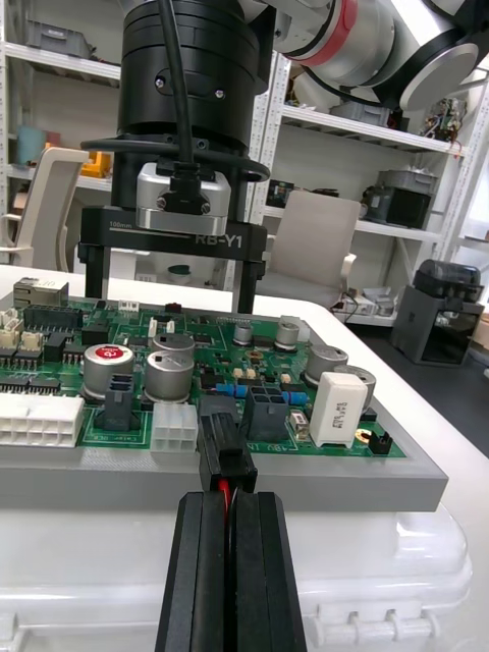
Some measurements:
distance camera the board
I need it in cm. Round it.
13 cm
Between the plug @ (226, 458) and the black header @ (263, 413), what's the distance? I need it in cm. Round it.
3 cm
